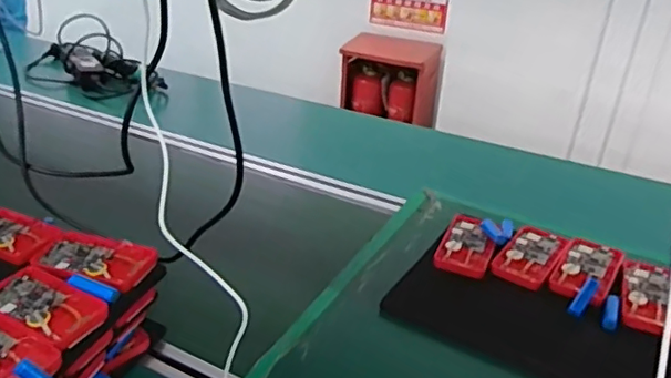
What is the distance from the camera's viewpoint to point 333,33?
2.67 m

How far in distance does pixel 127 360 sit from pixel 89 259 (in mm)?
113

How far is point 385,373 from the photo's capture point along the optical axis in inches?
27.44

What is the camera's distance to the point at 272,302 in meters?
1.03

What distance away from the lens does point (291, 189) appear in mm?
1023

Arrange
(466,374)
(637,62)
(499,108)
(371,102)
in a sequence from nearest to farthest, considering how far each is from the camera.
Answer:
(466,374)
(637,62)
(499,108)
(371,102)

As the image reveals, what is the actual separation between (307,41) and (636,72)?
128.6 centimetres

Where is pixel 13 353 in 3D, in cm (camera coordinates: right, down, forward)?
(-27.1, 13.8, 51.2)

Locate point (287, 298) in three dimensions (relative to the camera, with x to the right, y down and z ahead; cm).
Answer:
(-8.0, 18.2, 103.9)

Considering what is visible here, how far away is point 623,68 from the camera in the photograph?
6.358ft

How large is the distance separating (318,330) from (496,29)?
5.579 ft

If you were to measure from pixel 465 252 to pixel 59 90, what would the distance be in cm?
107.9

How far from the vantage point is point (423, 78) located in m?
2.37

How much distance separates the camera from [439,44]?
2379mm

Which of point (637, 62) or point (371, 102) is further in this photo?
point (371, 102)

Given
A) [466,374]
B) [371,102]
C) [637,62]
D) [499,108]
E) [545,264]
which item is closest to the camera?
[466,374]

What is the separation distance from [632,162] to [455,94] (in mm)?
602

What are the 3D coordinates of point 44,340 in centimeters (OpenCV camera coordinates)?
(-25.2, 13.2, 52.9)

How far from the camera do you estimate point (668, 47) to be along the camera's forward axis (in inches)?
73.02

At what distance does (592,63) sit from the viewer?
198.7cm

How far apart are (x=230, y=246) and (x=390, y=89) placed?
157.3cm

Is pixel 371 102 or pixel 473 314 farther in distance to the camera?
pixel 371 102
